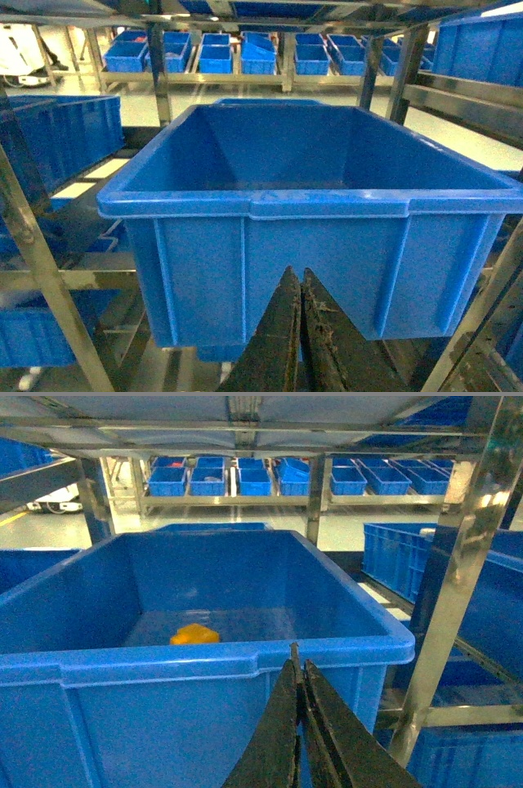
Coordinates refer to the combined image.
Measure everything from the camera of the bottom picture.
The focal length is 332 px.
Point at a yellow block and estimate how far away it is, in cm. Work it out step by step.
Location: (193, 634)
Opposite edges: (174, 634), (217, 633)
Size in the image = sqrt((217 - 174)^2 + (634 - 633)^2) = 43 px
Physical size ≈ 6.9 cm
Depth = focal length * physical size / size in the image = 332 * 6.9 / 43 = 53.3 cm
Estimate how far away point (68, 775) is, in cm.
24.8
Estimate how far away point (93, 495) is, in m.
0.961
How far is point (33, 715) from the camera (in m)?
0.222
